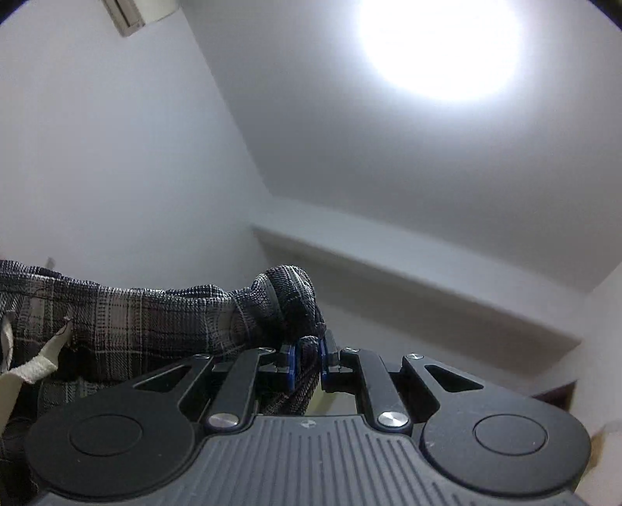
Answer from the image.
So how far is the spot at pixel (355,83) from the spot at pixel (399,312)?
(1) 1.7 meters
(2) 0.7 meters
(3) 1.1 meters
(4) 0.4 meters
1
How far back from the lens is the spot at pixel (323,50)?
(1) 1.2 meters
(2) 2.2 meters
1
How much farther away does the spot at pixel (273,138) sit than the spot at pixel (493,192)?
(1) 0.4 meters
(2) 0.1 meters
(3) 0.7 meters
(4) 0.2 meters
3
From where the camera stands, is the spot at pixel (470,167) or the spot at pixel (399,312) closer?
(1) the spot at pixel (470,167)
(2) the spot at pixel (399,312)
1
